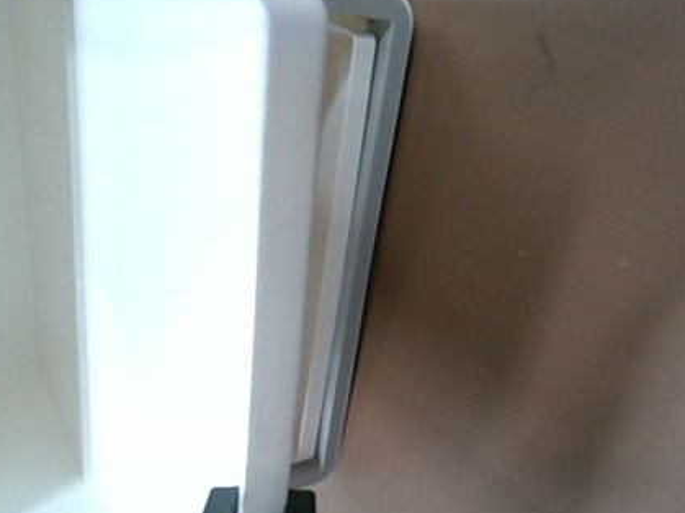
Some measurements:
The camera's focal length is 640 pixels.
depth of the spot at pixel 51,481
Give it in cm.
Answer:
32.8 centimetres
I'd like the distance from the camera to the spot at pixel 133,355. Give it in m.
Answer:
0.254 metres
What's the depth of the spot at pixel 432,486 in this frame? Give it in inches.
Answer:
12.5 inches
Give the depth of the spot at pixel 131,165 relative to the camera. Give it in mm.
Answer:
227 millimetres
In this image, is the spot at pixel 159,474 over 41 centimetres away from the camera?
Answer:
No
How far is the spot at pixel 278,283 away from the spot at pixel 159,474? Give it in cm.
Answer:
15.5 centimetres
